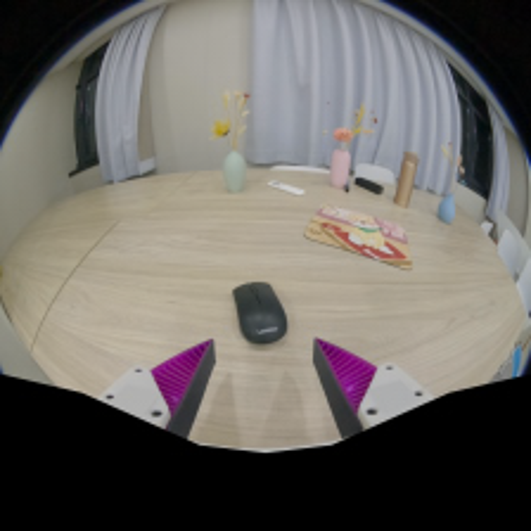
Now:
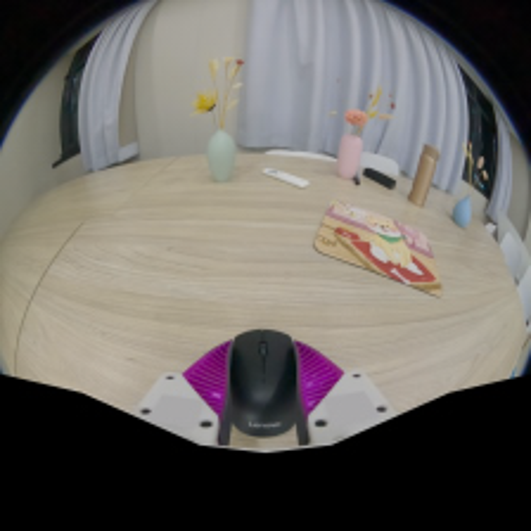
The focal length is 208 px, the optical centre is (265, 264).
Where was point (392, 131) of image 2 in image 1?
[386, 142]
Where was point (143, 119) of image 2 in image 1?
[159, 136]
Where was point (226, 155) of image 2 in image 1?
[238, 171]
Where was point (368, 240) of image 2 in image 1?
[348, 231]
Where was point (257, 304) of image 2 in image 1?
[261, 267]
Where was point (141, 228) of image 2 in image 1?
[174, 224]
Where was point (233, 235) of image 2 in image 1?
[245, 228]
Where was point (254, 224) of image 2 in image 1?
[261, 221]
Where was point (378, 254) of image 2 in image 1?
[354, 240]
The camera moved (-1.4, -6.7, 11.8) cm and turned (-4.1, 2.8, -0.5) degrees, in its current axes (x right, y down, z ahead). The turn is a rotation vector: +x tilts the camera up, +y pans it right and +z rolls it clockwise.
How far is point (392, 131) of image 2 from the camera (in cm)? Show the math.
Same point in image 1: (386, 142)
Lens distortion: too large to triangulate
Depth by eye ≈ 89.7 cm
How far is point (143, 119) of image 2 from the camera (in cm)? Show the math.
Same point in image 1: (159, 136)
Lens distortion: too large to triangulate
Depth by eye ≈ 84.9 cm
